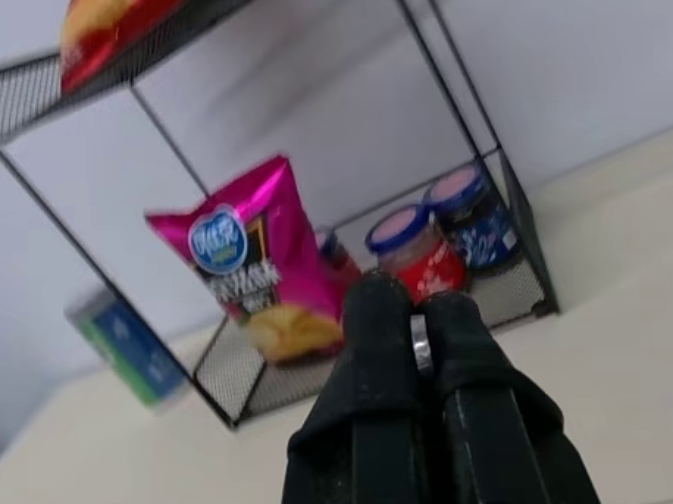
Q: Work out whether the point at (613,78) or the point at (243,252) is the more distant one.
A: The point at (613,78)
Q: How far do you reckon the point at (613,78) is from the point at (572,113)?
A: ~4.7cm
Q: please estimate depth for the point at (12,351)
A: ~90.9cm
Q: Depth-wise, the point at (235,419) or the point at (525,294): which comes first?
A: The point at (525,294)
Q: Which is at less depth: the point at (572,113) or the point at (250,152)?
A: The point at (572,113)
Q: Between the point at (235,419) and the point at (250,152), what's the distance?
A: ~29.5cm
